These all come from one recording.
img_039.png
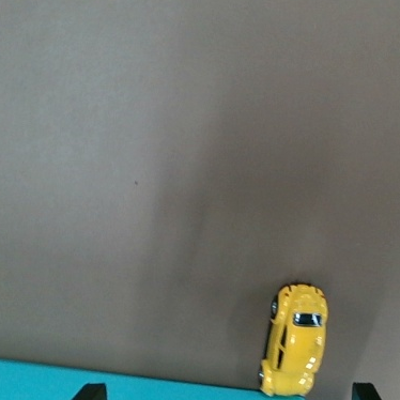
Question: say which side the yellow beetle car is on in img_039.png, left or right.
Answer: right

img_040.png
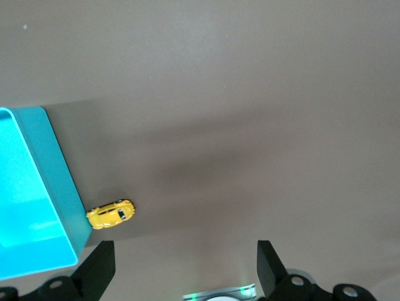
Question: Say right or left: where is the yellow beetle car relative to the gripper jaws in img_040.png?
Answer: left

